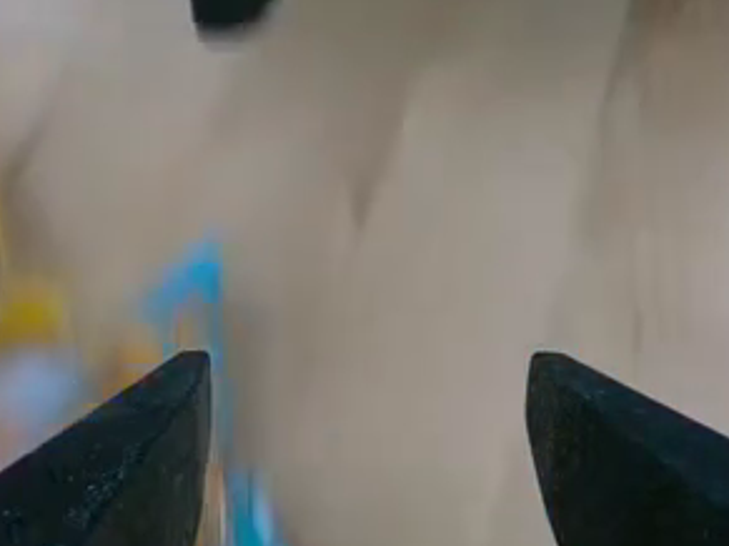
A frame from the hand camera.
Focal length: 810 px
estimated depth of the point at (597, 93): 8.3 inches
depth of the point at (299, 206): 7.8 inches
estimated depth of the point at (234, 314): 7.5 inches
